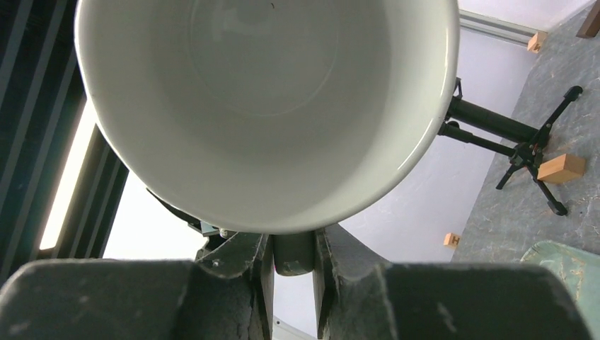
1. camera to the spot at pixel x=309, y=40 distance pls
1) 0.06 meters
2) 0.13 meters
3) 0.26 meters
2)
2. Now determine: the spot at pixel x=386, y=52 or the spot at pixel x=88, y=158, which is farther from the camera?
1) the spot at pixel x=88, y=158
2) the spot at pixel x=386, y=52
1)
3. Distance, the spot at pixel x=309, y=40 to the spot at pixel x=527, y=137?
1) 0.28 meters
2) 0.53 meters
2)
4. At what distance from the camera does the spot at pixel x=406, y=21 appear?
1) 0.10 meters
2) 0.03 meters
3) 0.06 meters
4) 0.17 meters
1)
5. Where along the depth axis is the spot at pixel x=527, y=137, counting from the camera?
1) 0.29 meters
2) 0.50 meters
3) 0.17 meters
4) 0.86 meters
2)
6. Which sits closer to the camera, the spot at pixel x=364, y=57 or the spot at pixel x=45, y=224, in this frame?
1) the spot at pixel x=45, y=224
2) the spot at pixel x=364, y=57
2)
